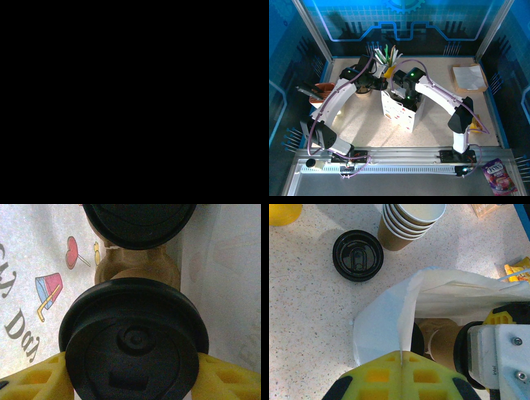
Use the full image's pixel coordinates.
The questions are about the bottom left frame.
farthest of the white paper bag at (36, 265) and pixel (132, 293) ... The white paper bag at (36, 265)
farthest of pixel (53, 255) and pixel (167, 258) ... Pixel (167, 258)
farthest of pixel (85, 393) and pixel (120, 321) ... Pixel (85, 393)
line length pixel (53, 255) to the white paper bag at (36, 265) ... 2.2 centimeters
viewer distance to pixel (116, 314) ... 6.9 centimeters
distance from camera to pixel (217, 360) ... 8.0 centimeters
